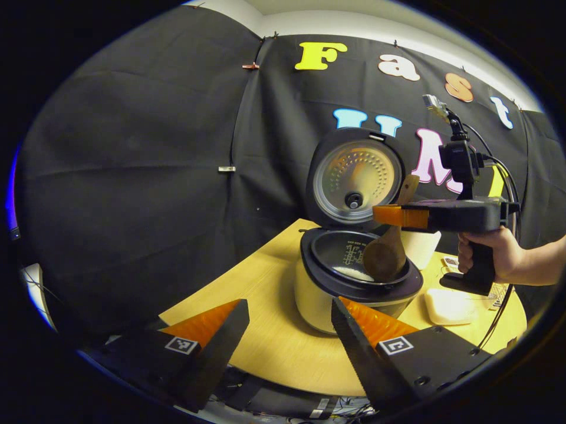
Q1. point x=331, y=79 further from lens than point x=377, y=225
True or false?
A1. True.

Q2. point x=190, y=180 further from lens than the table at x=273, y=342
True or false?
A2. True.

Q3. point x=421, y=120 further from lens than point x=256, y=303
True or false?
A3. True.

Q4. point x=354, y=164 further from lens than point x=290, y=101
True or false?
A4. False.

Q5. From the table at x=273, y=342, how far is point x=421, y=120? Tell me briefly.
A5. The direct distance between the table at x=273, y=342 and point x=421, y=120 works out to 107.1 cm.

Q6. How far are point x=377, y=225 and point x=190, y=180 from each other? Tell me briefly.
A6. A string stretched from point x=377, y=225 to point x=190, y=180 would measure 71.3 cm.

